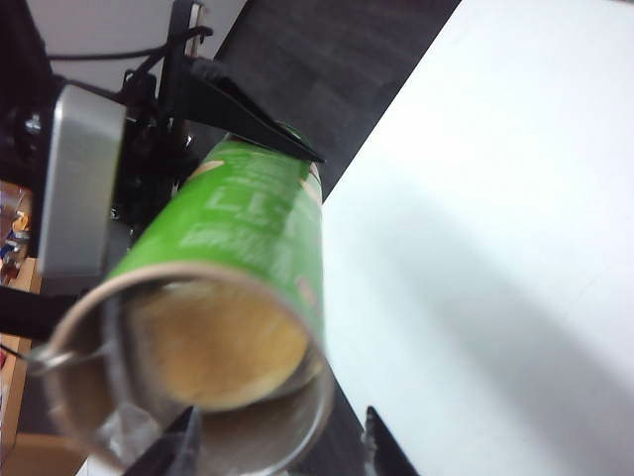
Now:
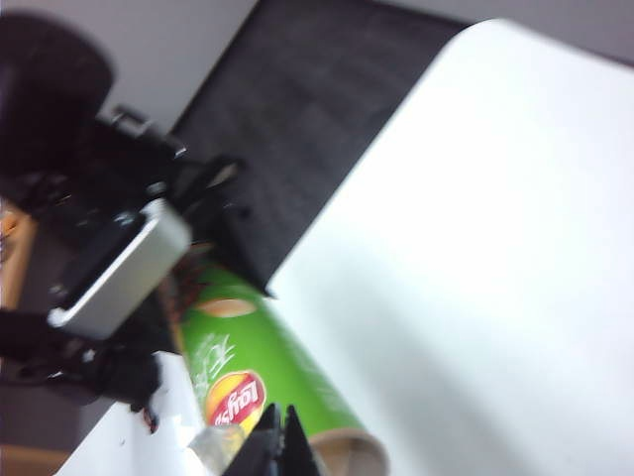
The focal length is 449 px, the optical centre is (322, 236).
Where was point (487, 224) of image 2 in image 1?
[510, 176]
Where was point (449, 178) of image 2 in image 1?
[468, 134]
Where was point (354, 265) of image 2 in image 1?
[375, 228]
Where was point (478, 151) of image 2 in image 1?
[498, 105]
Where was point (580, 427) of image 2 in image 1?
[612, 365]
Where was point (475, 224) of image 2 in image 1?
[497, 178]
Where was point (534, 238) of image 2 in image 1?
[558, 186]
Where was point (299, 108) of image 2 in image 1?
[306, 87]
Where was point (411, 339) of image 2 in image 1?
[437, 295]
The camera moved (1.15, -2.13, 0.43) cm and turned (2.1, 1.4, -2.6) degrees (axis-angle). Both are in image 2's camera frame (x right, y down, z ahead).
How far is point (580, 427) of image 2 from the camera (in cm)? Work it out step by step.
In image 1: (612, 365)
Lens distortion: small
Corrected for the turn = (612, 365) rotated by (-2.1, -1.4, 2.6) degrees = (594, 394)
Parallax in y = 394 - 427 = -33 px
Pixels from centre = 394 - 236 = 158 px
Depth = (focal length · move down - pixels from centre · move ahead) / parallax = (449 · (-2.13) - 158 · 0.43) / (-33) = (-956.37 - 67.94) / (-33) = -1024.31 / (-33) = 31.0 cm
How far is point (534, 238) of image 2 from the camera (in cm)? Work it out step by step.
In image 1: (558, 186)
Lens distortion: small
Corrected for the turn = (558, 186) rotated by (-2.1, -1.4, 2.6) degrees = (545, 213)
Parallax in y = 213 - 238 = -25 px
Pixels from centre = 213 - 236 = -23 px
Depth = (focal length · move down - pixels from centre · move ahead) / parallax = (449 · (-2.13) - (-23) · 0.43) / (-25) = (-956.37 - (-9.89)) / (-25) = -946.48 / (-25) = 37.9 cm
